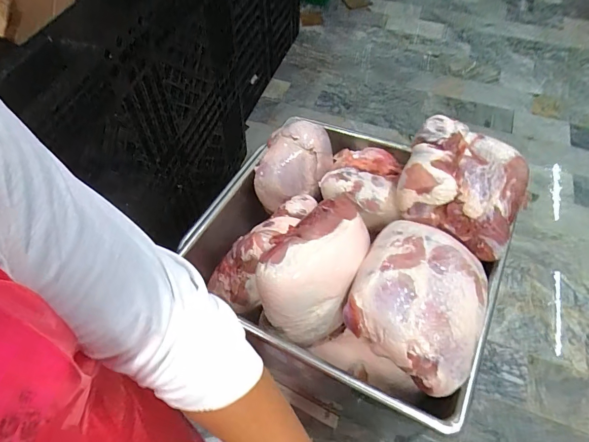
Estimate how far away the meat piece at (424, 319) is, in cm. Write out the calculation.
Edges: (359, 265), (474, 356)
Physical span ≈ 27.9 cm
Span in pixels = √((474 − 359)² + (356 − 265)²) = 147 px
Focal length ≈ 370 px
Distance from the camera = focal length × physical span / span in pixels = 370 × 27.9 / 147 = 70.2 cm
